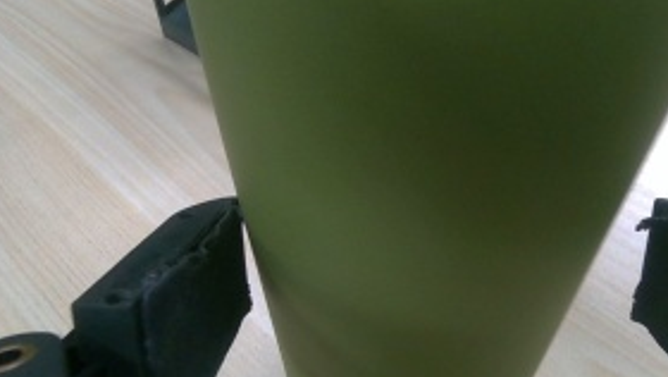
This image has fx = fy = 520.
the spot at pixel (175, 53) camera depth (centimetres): 31
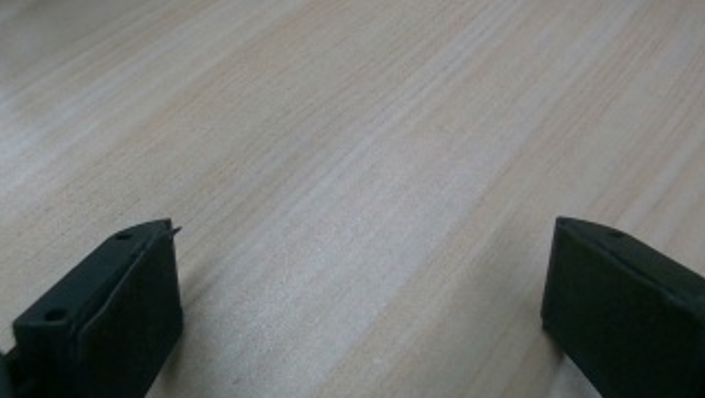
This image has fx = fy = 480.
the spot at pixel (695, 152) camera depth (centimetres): 13
